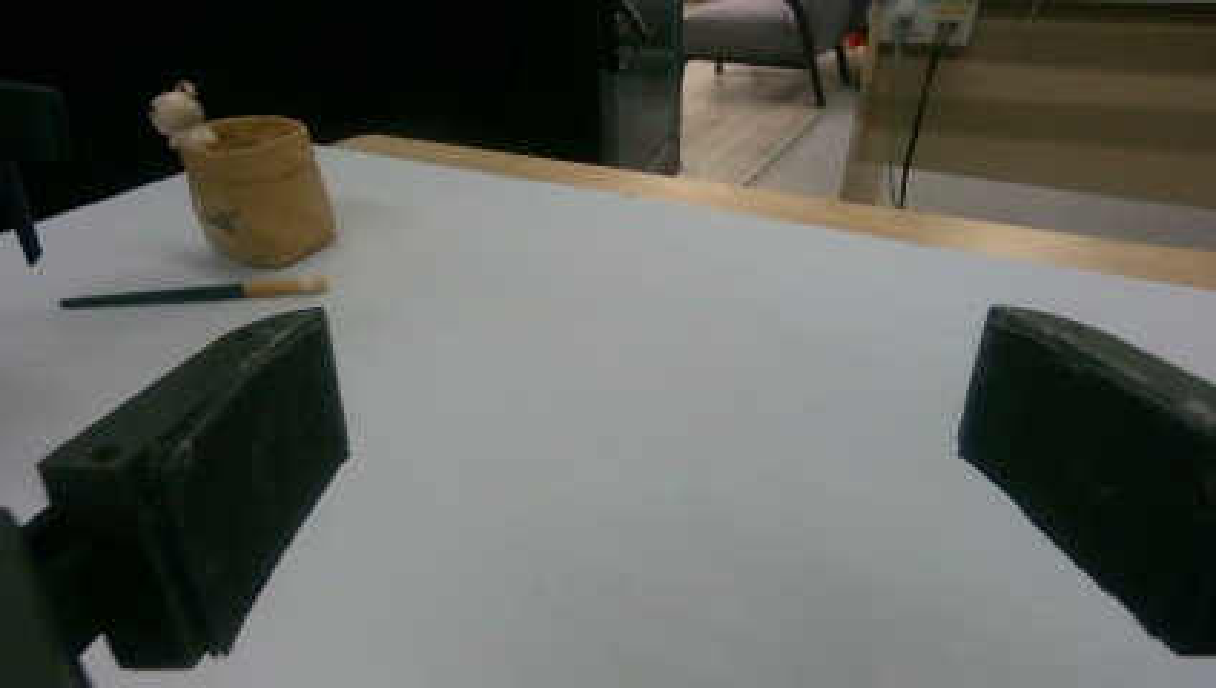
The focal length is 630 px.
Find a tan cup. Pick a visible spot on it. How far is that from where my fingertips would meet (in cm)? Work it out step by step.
Where the fingertips would meet: at (656, 380), depth ≈ 11.2 cm
Tan cup: at (259, 196), depth ≈ 37.1 cm
Forward = object depth - fingertip depth = 37.1 - 11.2 = 25.9 cm
Right of the fingertips ≈ -21.7 cm
Down from the fingertips ≈ -9.5 cm
Total distance = √(forward² + right² + down²) = √(25.9² + (-21.7)² + (-9.5)²) = 35.1 cm
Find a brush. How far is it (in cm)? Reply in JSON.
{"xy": [271, 288], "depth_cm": 36.6}
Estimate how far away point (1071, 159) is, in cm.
128.7
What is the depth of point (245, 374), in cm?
6.9
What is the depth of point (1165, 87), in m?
1.151
